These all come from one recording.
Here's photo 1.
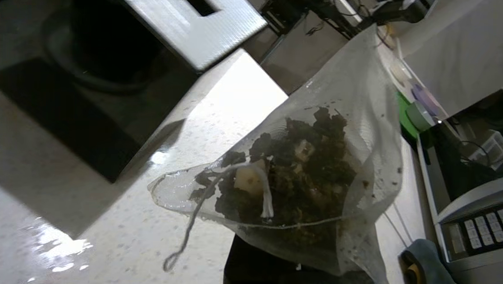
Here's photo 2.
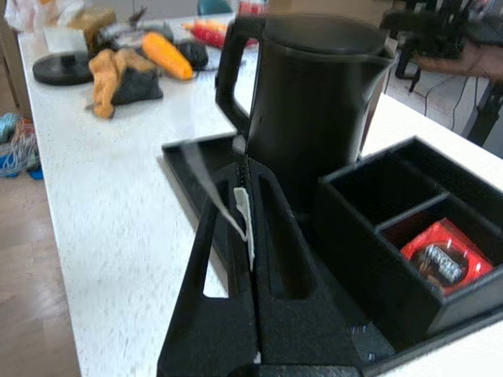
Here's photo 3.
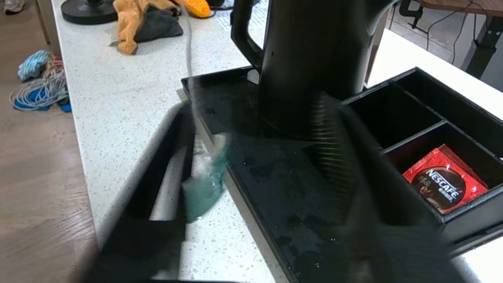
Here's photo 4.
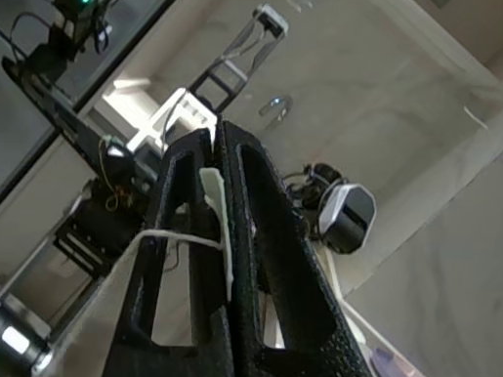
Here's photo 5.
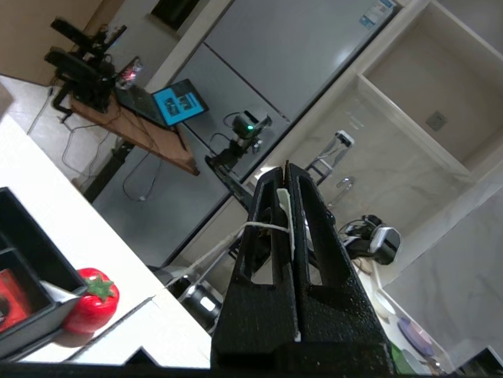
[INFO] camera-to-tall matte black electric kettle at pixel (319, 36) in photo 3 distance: 15.7 inches.
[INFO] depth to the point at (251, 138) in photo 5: 51.3 inches.
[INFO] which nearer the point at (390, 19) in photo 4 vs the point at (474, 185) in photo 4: The point at (474, 185) in photo 4.
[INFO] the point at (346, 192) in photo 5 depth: 80.5 inches.
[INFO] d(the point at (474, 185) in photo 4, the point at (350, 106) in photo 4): 23.3 inches.
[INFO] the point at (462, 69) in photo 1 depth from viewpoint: 51.7 inches.
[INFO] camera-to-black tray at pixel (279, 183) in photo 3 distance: 16.8 inches.
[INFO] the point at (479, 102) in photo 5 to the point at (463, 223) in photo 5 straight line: 32.9 inches.
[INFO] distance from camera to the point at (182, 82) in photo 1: 6.7 inches.
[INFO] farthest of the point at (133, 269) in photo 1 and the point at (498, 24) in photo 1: The point at (498, 24) in photo 1.
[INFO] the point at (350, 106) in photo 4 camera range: 81.4 inches.
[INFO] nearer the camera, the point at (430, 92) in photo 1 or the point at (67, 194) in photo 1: The point at (67, 194) in photo 1.
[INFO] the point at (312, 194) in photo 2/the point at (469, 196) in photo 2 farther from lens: The point at (312, 194) in photo 2.
